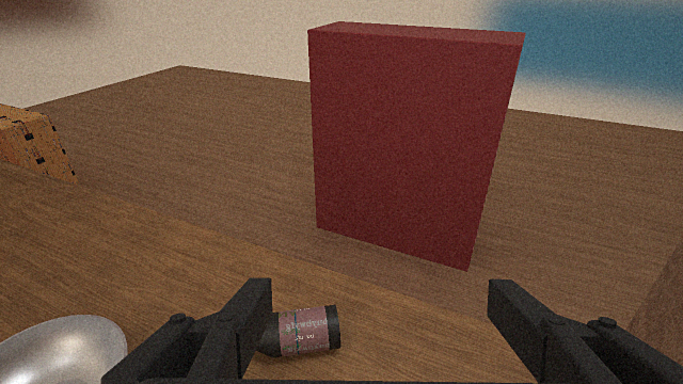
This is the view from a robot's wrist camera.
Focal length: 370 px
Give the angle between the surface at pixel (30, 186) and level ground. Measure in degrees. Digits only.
0
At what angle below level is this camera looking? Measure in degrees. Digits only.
32
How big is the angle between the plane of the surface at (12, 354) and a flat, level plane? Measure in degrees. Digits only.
67
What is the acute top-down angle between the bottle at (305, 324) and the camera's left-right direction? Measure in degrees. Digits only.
9
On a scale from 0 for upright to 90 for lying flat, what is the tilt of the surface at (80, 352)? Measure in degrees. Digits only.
47
